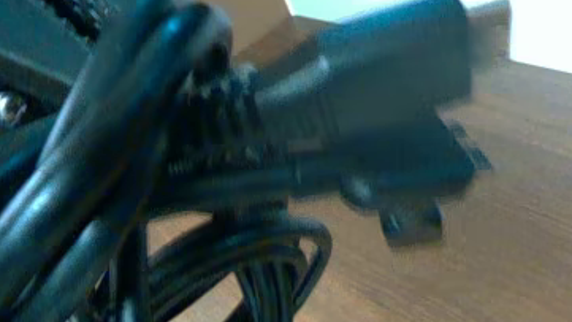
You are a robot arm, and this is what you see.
Can you tell me which is farther away, the spot at pixel (81, 132) or the spot at pixel (427, 273)?
the spot at pixel (427, 273)
Can you tell me which is farther away, the spot at pixel (282, 49) or the spot at pixel (11, 279)?
the spot at pixel (282, 49)
Can you tell me which is farther away, the spot at pixel (236, 21) or the spot at pixel (518, 246)?
the spot at pixel (236, 21)
Estimate depth: the spot at pixel (151, 149).
77 mm
What is the true 3D distance from the spot at pixel (236, 21) to the spot at pixel (81, 132)?
1061 mm
